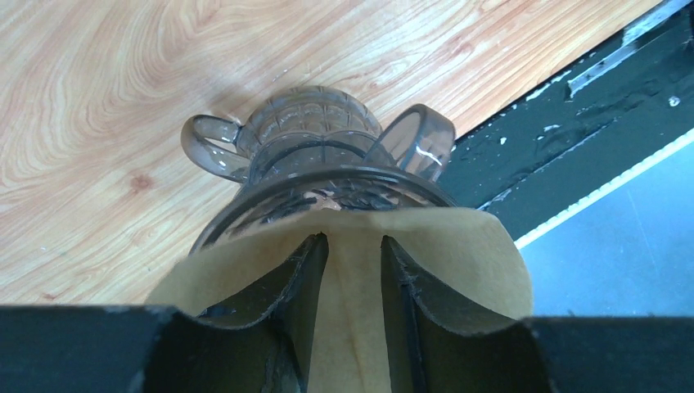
The brown paper coffee filter at <208, 282> sideways from the fingers: how far?
=> left: 1.8 in
What depth would a depth sensor at the camera report for the brown paper coffee filter at <208, 282>?
=> 4.4 in
